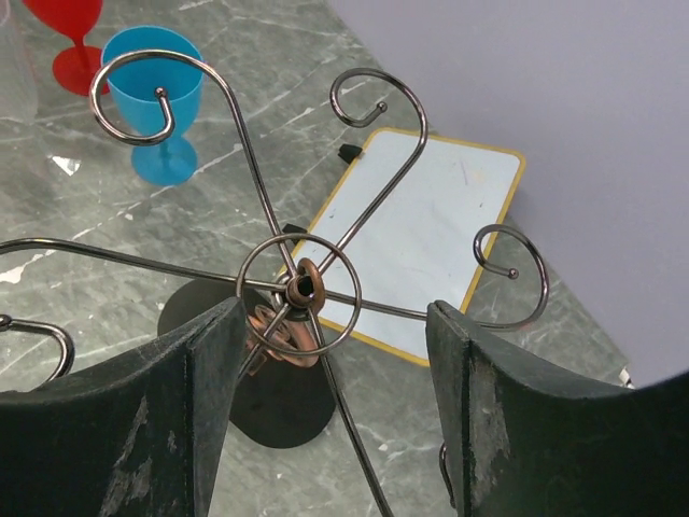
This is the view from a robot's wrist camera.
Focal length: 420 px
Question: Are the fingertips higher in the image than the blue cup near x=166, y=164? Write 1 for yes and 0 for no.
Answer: 0.

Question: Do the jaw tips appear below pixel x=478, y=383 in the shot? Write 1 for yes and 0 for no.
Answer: 0.

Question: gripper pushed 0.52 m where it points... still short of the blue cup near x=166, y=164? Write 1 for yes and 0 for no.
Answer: 0

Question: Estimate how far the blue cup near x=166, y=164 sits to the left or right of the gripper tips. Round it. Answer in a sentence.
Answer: I'd say 0.22 m left.

